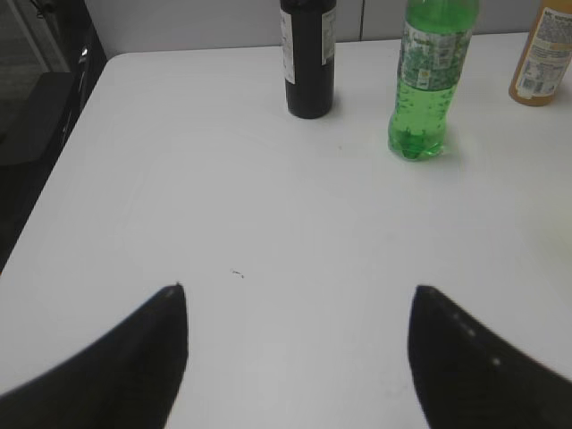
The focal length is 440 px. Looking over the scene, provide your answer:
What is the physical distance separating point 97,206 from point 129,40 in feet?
1.037

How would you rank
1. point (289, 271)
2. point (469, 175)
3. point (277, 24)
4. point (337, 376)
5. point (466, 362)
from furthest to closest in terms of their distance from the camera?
point (277, 24), point (469, 175), point (289, 271), point (337, 376), point (466, 362)

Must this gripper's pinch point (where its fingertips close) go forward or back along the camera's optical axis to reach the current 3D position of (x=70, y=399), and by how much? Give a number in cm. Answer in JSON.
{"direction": "back", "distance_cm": 5.3}

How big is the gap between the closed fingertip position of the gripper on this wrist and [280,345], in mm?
248

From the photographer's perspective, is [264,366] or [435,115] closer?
[264,366]

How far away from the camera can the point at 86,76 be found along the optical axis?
653 mm

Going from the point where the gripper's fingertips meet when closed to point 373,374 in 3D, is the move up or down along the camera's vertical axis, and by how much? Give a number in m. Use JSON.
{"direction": "down", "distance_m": 0.099}

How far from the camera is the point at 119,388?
0.076 metres

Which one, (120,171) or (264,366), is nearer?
(264,366)

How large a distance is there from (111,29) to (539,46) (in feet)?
1.845

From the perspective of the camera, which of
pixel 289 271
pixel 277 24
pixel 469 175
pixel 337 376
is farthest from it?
pixel 277 24

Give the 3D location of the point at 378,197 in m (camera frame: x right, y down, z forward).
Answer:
(0.093, -0.003, 0.455)

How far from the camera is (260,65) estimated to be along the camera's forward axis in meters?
0.637

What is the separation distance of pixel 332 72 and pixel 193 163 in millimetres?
193

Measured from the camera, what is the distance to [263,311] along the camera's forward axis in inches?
14.73

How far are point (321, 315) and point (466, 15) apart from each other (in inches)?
11.08

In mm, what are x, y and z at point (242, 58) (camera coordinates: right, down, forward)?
(-68, -211, 651)

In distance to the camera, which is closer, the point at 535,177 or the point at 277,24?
the point at 535,177

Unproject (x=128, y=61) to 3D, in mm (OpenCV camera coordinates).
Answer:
(-237, -207, 653)

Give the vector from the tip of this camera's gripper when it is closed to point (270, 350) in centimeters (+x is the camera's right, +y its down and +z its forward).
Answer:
(-1.7, 8.7, 23.1)

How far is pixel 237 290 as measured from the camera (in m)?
0.389

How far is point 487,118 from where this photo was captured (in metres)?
0.532

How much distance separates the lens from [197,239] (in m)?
0.428

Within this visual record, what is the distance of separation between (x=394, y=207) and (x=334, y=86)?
0.743ft

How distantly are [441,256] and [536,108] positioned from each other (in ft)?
0.878

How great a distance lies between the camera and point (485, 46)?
0.644 metres

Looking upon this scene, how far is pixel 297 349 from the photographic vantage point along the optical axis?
35.1 centimetres
